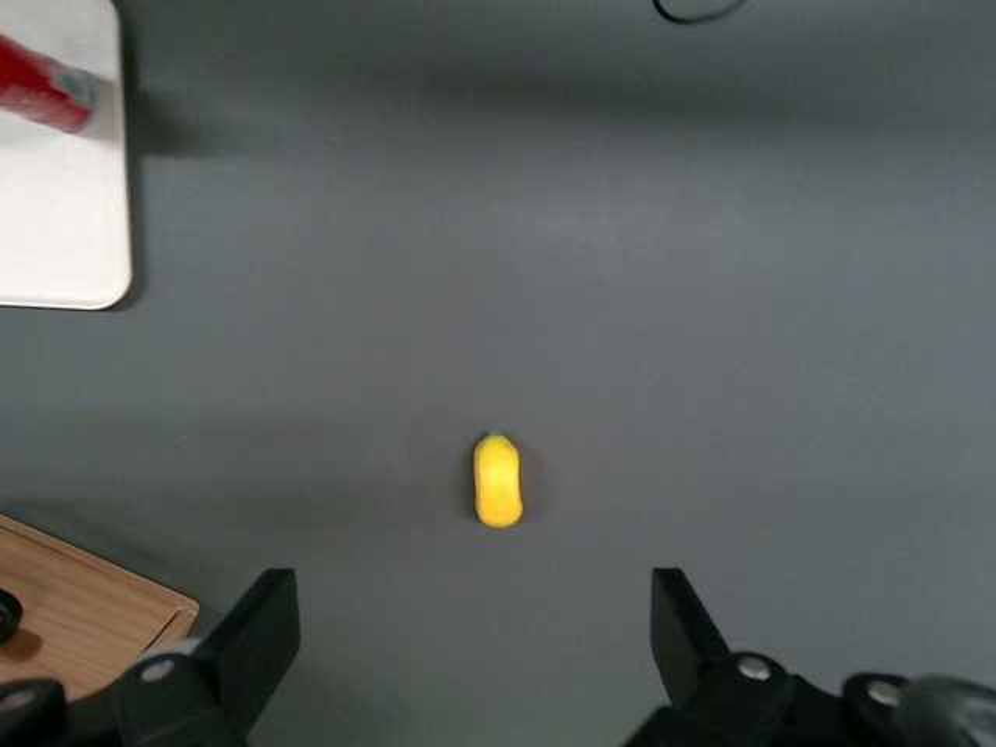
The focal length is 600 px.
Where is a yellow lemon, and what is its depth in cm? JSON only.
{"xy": [498, 481], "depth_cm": 53.4}
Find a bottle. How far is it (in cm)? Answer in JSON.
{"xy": [42, 84], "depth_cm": 43.5}
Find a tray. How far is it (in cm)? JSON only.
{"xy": [55, 217], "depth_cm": 50.7}
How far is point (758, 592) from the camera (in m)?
0.632
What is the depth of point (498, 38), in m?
0.511
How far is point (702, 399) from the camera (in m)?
0.586
